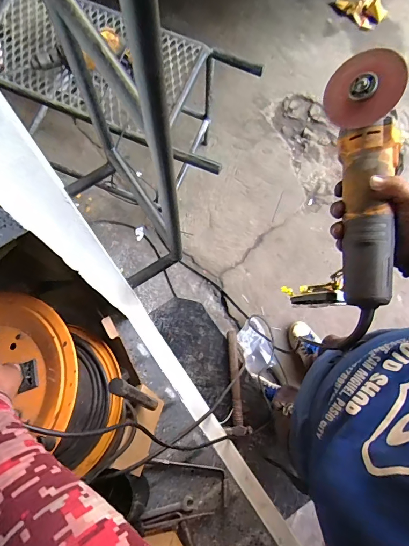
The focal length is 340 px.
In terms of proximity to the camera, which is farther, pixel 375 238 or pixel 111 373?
pixel 111 373

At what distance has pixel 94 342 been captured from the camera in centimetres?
63.2

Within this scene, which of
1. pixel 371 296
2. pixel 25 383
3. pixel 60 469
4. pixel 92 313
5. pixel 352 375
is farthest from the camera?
pixel 92 313

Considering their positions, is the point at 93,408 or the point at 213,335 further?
the point at 213,335

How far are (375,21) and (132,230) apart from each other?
1.562m

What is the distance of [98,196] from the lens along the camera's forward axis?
1.620 m

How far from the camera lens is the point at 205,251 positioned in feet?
4.957

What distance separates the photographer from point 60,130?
1708mm

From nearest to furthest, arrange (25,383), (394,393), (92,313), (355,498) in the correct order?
1. (355,498)
2. (394,393)
3. (25,383)
4. (92,313)

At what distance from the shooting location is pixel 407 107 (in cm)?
171.0

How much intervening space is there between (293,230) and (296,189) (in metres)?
0.191

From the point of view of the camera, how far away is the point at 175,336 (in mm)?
1002

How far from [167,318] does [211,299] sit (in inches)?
18.13

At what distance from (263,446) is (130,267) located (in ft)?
3.069

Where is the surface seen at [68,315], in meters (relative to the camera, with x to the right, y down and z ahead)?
(-0.264, 0.087, 0.662)

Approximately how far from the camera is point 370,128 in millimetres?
420

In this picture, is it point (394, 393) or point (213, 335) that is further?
point (213, 335)

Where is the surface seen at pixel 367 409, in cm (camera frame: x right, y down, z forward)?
(15.5, 13.1, 31.4)

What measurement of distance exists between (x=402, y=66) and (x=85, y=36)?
357 millimetres

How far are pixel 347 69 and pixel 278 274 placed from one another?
3.623 ft

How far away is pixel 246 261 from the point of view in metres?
1.499

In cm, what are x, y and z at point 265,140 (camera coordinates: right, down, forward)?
(27.9, -58.7, 166.2)

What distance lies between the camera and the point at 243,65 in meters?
1.219
